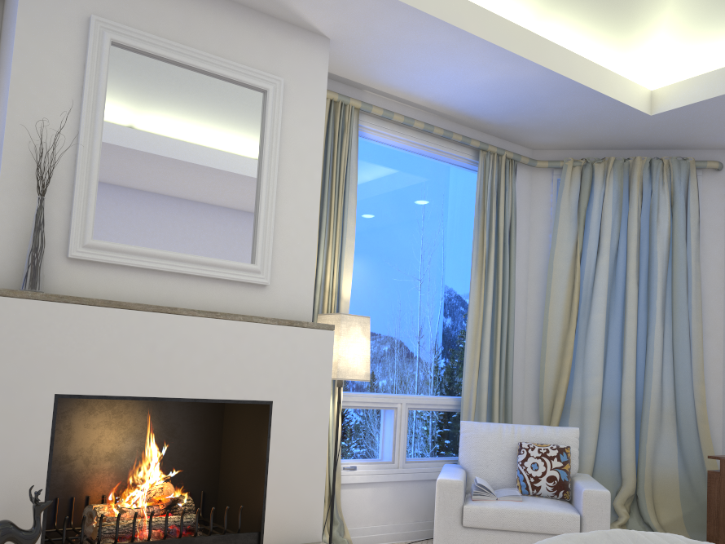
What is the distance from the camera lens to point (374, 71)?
3.84 metres

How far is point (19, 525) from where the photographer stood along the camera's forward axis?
96.3 inches

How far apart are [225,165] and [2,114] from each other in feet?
2.80

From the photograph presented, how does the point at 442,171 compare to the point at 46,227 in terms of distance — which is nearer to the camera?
the point at 46,227

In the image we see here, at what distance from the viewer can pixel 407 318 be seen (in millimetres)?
4249

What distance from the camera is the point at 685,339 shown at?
4399mm

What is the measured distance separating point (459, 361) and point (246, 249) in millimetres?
1833

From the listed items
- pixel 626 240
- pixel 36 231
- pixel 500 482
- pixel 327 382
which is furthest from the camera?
pixel 626 240

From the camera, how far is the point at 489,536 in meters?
3.27

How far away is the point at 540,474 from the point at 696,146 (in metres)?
2.46

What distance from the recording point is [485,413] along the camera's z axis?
14.1 feet

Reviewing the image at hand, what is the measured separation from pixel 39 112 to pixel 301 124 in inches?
44.5

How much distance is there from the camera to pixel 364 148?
4172 mm

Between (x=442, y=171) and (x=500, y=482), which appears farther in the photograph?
(x=442, y=171)

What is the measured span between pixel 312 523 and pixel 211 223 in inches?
53.7

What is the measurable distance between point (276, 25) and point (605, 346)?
275cm

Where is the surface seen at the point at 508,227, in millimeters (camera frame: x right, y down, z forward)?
(931, -284, 4601)

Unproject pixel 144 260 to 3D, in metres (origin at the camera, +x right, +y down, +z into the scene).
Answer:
(-0.86, -0.04, 2.86)

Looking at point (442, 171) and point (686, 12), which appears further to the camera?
point (442, 171)

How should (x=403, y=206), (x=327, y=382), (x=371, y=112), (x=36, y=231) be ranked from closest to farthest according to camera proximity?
(x=36, y=231), (x=327, y=382), (x=371, y=112), (x=403, y=206)

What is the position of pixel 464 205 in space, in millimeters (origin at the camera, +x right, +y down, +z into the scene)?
(649, -422, 4599)

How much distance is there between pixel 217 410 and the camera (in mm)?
3388

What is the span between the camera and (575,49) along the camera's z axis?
13.0ft
